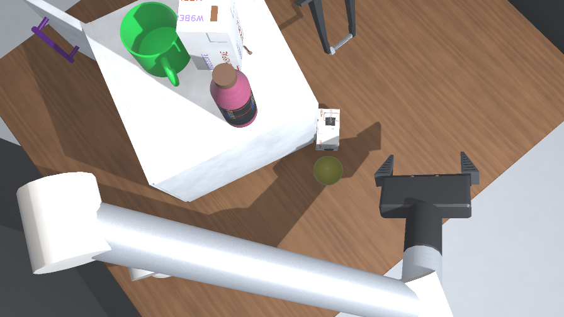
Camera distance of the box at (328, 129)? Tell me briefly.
About 0.914 meters from the camera.
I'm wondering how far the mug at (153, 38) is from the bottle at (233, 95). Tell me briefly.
approx 0.238 meters
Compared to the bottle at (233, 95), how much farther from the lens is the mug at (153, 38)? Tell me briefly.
0.152 meters.
